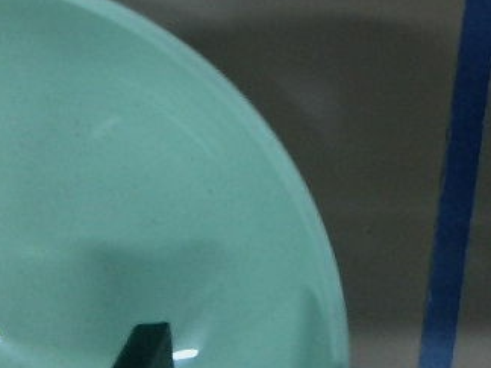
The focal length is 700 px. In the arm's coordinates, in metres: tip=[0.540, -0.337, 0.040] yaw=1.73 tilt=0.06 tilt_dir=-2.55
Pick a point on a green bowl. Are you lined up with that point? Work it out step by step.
Green bowl: pixel (67, 202)
Going straight down, the gripper lands at: (376, 275)
Gap right in the image ≈ -0.085 m
Gap up in the image ≈ 0.025 m
Image right, in the arm's axes = (cos(yaw), sin(yaw)) = (cos(1.73), sin(1.73)) = (-0.159, 0.987)
Image up, in the arm's axes = (-sin(yaw), cos(yaw)) = (-0.987, -0.159)
Move = gap right × image right + gap up × image up = -0.085 × (-0.159, 0.987) + 0.025 × (-0.987, -0.159) = (-0.011, -0.088) m
New position = tip + move = (0.540, -0.337) + (-0.011, -0.088) = (0.529, -0.425) m
Distance to move = √((-0.011)² + (-0.088)²) = 0.089 m
Lined up (within 0.02 m)? 0.089 ≥ 0.02, so no
